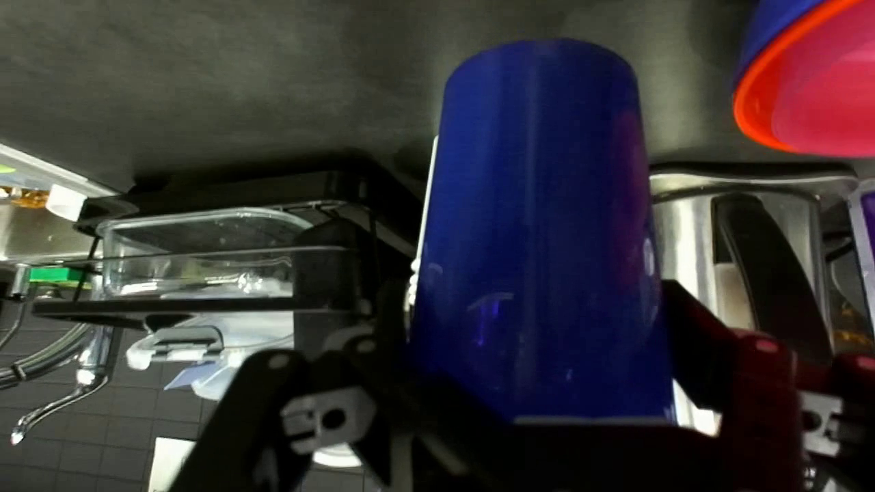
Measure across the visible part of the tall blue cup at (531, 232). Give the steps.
True span ≈ 6.3 cm
Edges: (424, 237), (652, 228)
Span in pixels = √((652 − 424)² + (237 − 228)²) = 228 px
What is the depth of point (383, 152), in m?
0.364
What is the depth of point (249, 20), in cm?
23.3
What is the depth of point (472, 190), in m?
0.139
